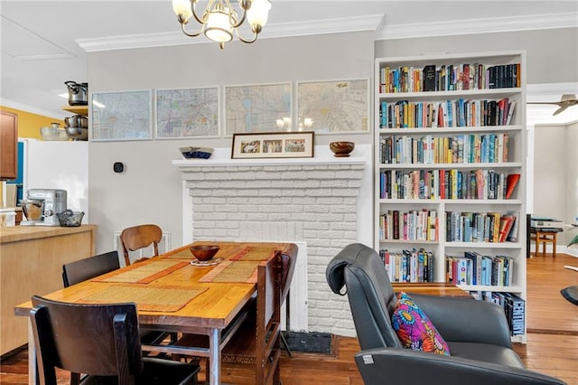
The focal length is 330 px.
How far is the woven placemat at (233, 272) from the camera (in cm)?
172.7
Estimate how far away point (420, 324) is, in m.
1.38
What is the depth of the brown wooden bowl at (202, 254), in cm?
188.2
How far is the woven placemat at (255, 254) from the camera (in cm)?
223.3
